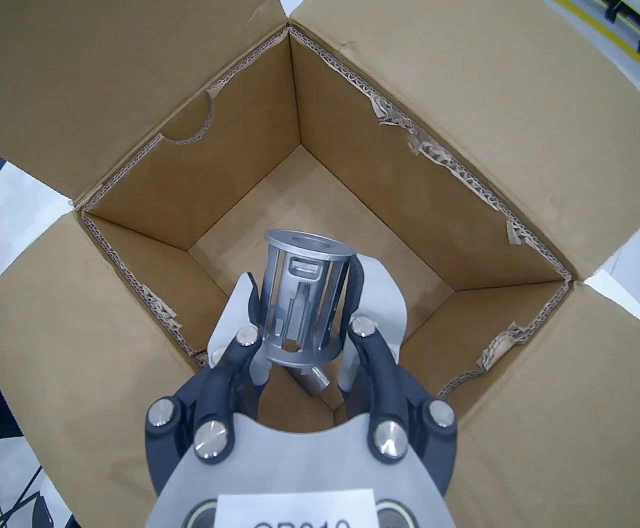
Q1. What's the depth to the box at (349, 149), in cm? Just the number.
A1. 25.8

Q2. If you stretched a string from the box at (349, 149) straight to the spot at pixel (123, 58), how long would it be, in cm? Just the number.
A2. 20.0

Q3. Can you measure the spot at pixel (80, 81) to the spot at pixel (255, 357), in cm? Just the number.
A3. 20.5

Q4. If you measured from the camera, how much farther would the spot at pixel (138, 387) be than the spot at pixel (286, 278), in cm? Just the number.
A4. 4.8

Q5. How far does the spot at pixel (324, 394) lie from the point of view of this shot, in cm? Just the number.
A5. 29.2

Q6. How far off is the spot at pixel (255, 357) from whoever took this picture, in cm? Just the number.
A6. 9.0

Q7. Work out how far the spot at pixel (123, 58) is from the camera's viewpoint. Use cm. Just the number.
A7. 14.8

